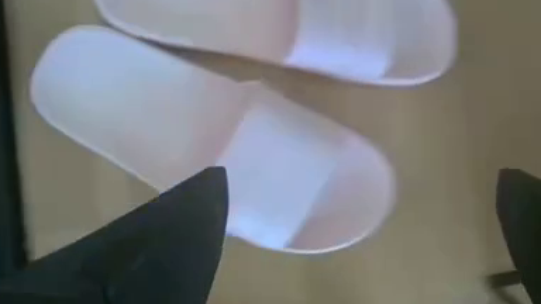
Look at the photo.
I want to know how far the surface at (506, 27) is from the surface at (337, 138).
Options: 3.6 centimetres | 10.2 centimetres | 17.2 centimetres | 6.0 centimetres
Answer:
17.2 centimetres
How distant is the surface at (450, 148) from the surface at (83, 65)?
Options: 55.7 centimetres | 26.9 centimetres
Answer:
26.9 centimetres
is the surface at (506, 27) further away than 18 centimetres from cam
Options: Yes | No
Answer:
Yes
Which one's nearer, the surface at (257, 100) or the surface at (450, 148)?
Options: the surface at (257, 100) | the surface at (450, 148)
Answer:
the surface at (257, 100)
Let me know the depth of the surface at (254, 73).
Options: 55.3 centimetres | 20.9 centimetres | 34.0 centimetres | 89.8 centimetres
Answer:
34.0 centimetres
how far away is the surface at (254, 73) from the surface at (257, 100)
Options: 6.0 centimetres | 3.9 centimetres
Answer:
6.0 centimetres
